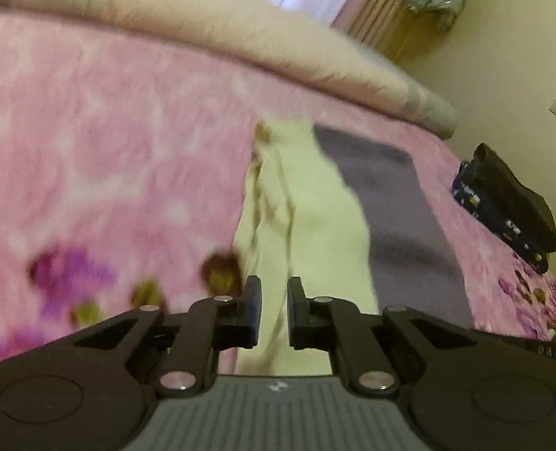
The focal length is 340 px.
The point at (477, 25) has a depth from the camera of 167.0 centimetres.
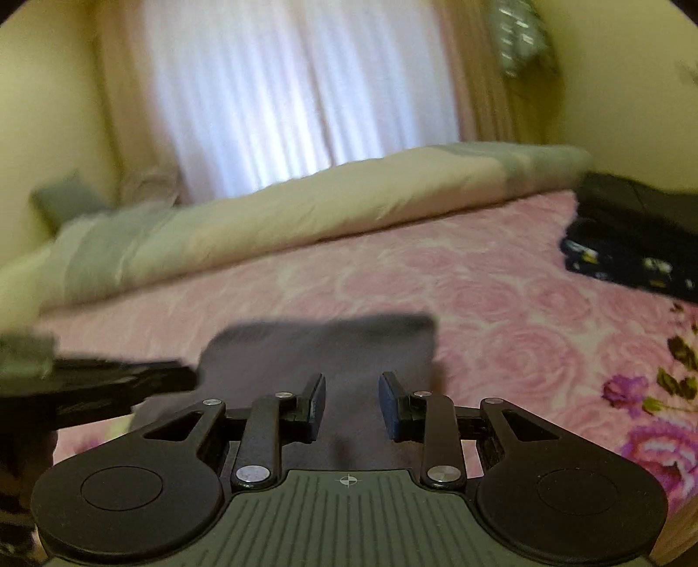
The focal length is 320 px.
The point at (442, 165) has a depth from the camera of 82.5 centimetres.
